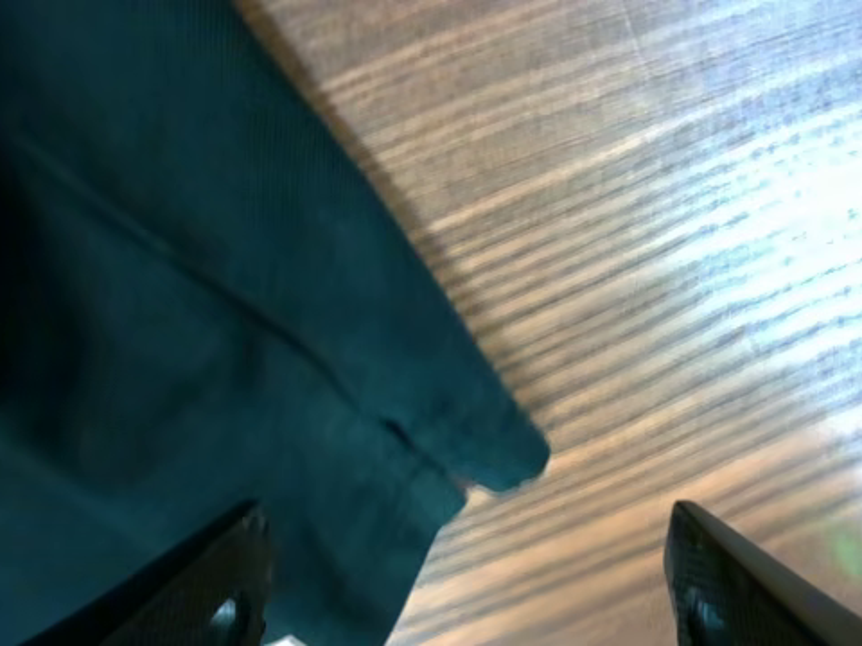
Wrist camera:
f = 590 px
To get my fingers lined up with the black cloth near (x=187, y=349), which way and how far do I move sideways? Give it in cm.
6.6 cm to the left.
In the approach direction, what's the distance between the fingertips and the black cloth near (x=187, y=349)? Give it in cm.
Around 4.9 cm.
